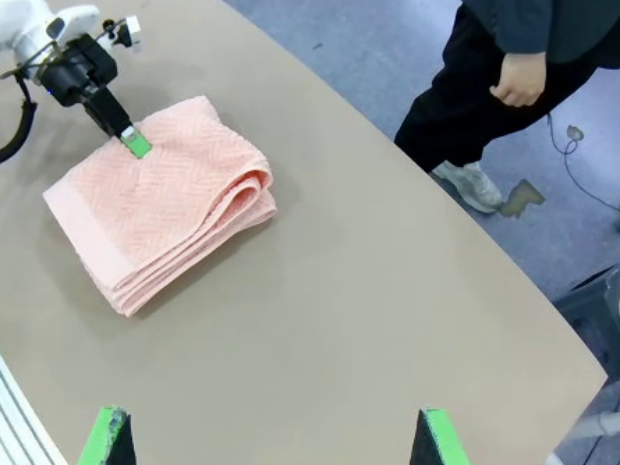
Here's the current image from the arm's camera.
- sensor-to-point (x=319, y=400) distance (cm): 55.6
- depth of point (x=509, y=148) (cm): 182.8
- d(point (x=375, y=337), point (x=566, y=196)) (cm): 150.0
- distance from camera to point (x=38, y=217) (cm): 63.3
